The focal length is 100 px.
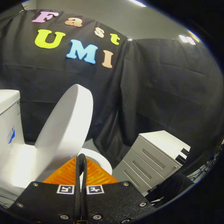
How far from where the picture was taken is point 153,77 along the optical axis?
3.572 feet

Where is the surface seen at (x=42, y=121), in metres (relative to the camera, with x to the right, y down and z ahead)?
(-0.677, 0.103, 0.838)

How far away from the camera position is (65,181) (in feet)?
0.227

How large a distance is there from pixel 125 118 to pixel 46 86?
3.088 feet

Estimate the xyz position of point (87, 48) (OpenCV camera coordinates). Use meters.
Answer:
(-0.213, -0.867, 0.963)

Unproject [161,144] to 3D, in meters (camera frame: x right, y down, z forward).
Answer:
(0.305, 0.205, 0.525)

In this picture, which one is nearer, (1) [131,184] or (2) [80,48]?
(1) [131,184]

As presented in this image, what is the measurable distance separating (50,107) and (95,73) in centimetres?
66.7

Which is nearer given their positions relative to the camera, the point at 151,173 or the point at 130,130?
the point at 151,173

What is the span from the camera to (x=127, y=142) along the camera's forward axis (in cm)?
119.2

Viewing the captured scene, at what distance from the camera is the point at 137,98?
47.48 inches

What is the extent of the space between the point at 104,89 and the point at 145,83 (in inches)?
20.58

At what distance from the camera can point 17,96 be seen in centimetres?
25.3

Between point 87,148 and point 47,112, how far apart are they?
23.99 inches

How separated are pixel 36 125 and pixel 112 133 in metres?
0.883

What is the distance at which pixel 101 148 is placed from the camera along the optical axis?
113.4 centimetres

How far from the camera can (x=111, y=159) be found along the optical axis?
106.8cm

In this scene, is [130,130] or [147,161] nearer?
[147,161]

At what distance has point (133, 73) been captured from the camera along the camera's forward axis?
1.271 meters

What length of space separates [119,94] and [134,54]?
77.1 centimetres

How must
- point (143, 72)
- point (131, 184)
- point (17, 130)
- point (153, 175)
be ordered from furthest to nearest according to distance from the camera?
point (143, 72)
point (153, 175)
point (17, 130)
point (131, 184)

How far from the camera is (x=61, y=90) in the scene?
2.911ft

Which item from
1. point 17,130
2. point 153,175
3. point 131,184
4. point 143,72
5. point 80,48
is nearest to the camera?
point 131,184
